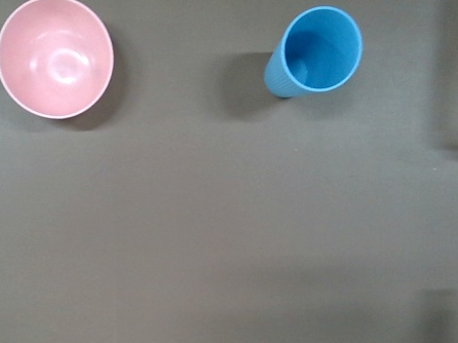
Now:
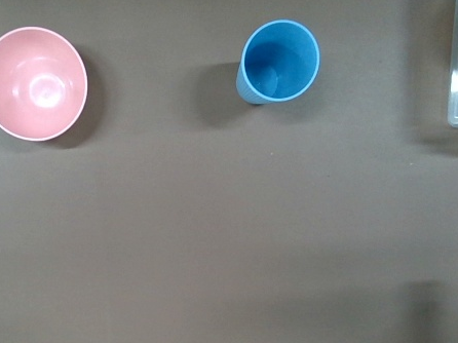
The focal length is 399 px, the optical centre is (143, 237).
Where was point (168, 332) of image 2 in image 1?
[177, 330]
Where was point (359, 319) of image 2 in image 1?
[373, 326]
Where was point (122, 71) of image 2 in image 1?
[147, 53]
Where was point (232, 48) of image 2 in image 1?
[264, 38]
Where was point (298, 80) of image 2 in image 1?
[334, 72]
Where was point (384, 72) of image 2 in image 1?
[414, 74]
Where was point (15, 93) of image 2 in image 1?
[33, 67]
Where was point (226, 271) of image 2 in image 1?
[241, 269]
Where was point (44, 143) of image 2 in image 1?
[60, 122]
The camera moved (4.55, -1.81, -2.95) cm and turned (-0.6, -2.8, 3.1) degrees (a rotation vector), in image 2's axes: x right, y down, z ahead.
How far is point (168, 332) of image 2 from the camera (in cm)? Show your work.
Same point in image 1: (177, 330)
Lens distortion: small
Corrected for the turn = (177, 330) rotated by (0.6, 2.8, -3.1) degrees = (202, 324)
Disparity in x = 202 - 168 = 34 px
Pixels from centre = 202 - 143 = 59 px
Depth = (focal length · move right - pixels from centre · move ahead) / disparity = (399 · 4.55 - 59 · (-2.95)) / 34 = (1815.45 - (-174.05)) / 34 = 1989.5 / 34 = 58.5 cm
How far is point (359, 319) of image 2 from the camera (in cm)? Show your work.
Same point in image 1: (373, 326)
Lens distortion: small
Corrected for the turn = (373, 326) rotated by (0.6, 2.8, -3.1) degrees = (404, 311)
Disparity in x = 404 - 359 = 45 px
Pixels from centre = 404 - 143 = 261 px
Depth = (focal length · move right - pixels from centre · move ahead) / disparity = (399 · 4.55 - 261 · (-2.95)) / 45 = (1815.45 - (-769.95)) / 45 = 2585.4 / 45 = 57.5 cm
